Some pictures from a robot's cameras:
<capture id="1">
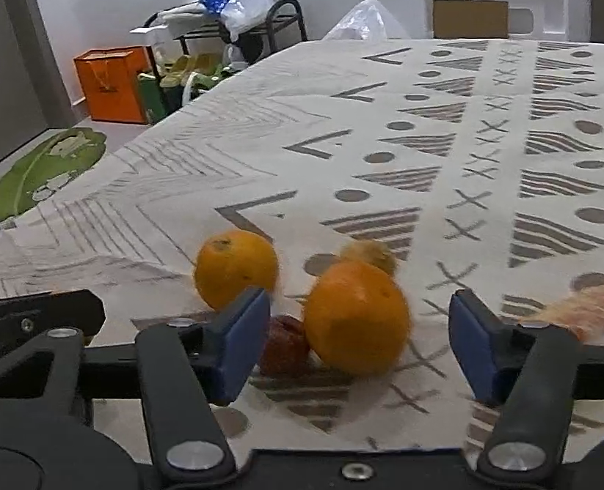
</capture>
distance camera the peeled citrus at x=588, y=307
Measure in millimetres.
Its depth is about 183 millimeters.
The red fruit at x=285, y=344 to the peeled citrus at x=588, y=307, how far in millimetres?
Just about 114 millimeters.
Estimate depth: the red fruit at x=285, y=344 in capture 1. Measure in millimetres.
Close to 206 millimeters.
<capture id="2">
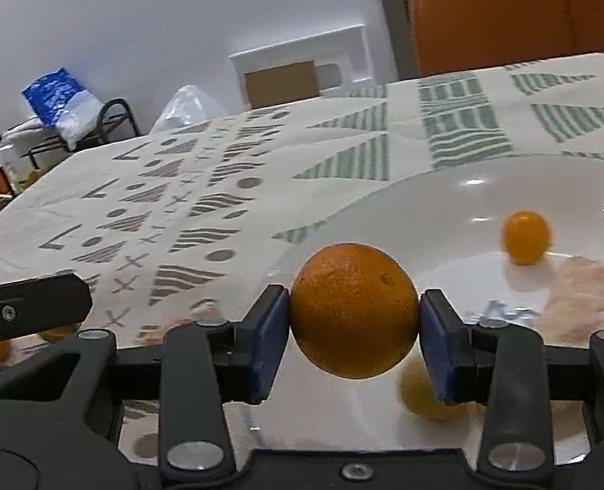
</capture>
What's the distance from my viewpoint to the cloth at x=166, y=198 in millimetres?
Close to 448 millimeters.
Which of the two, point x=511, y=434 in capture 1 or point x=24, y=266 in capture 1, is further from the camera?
Point x=24, y=266 in capture 1, I'd say.
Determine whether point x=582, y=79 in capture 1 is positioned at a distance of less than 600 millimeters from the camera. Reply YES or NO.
YES.
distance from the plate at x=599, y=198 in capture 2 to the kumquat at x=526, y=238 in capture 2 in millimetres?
Around 42 millimeters, point to point.
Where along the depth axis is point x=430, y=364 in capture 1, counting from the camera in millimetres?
I'd say 205 millimeters.
